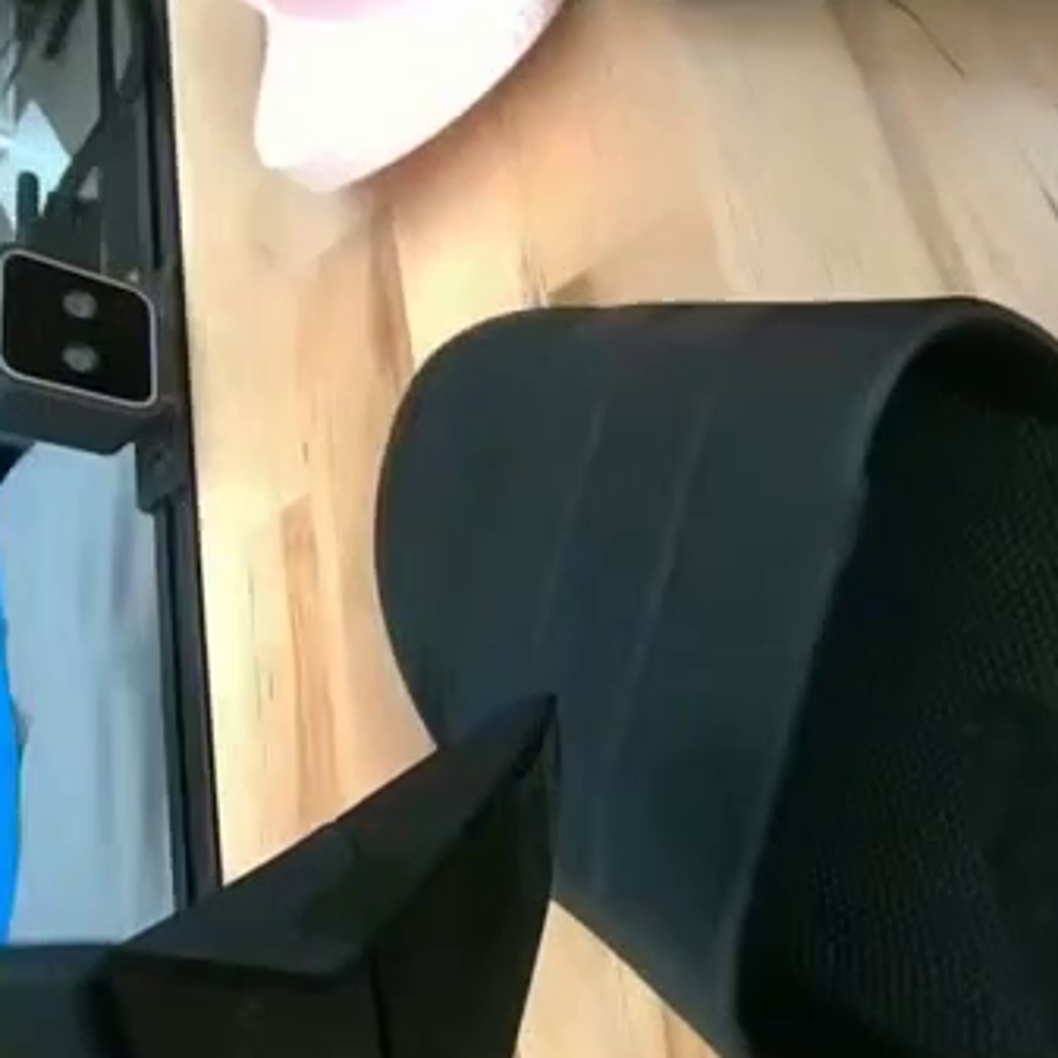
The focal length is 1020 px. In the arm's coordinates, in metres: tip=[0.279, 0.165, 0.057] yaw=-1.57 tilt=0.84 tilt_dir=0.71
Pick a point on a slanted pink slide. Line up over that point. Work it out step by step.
Slanted pink slide: at (387, 58)
Spot straight below the gripper: (782, 731)
Error right in the image ≈ -0.127 m
Error up in the image ≈ 0.168 m
Image right, in the arm's axes = (cos(yaw), sin(yaw)) = (cos(-1.57), sin(-1.57)) = (0.001, -1.000)
Image up, in the arm's axes = (-sin(yaw), cos(yaw)) = (1.000, 0.001)
Move = error right * image right + error up * image up = -0.127 * (0.001, -1.000) + 0.168 * (1.000, 0.001) = (0.168, 0.127) m
Target = tip + move = (0.279, 0.165) + (0.168, 0.127) = (0.447, 0.292) m
Distance to move = sqrt(0.168^2 + 0.127^2) = 0.211 m
Lined up already (within 0.02 m)? 0.211 >= 0.02, so no
